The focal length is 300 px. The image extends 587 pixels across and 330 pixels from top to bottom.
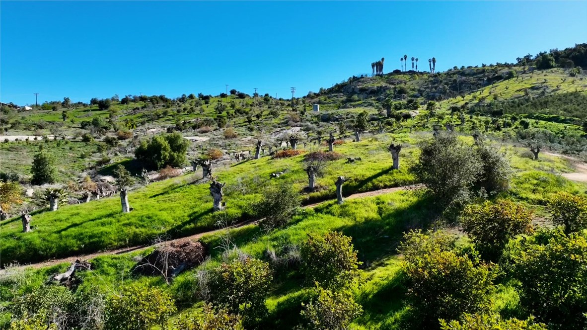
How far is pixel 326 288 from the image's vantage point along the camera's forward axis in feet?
44.0

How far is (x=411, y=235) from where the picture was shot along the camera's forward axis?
14.1 m

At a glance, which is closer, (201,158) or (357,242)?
(357,242)

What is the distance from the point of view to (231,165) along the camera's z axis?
128 feet

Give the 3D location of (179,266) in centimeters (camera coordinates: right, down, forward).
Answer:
(-707, 624, 1844)

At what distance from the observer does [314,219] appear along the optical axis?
69.3ft

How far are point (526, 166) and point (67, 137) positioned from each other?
91092mm

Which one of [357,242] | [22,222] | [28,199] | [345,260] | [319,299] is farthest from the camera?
[28,199]

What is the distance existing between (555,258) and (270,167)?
26383mm

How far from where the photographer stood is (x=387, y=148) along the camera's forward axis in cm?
3819

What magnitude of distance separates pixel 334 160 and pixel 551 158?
2461 centimetres

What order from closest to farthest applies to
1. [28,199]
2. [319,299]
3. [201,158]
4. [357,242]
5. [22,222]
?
1. [319,299]
2. [357,242]
3. [22,222]
4. [28,199]
5. [201,158]

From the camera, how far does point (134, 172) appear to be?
55344mm

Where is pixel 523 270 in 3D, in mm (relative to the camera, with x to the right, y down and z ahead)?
(7565, 3476, 9828)

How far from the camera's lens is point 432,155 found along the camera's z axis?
2167cm

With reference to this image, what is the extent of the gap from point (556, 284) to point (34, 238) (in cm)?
2938

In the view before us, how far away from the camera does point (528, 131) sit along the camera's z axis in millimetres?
52281

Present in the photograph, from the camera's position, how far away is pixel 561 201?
584 inches

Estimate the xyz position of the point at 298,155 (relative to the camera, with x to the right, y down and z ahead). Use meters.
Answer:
(0.67, -1.24, 38.06)

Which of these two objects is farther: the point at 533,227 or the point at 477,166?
the point at 477,166

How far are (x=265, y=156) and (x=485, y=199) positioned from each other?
1088 inches

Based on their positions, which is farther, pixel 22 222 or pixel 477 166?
pixel 22 222

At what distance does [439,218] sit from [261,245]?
12.1 metres
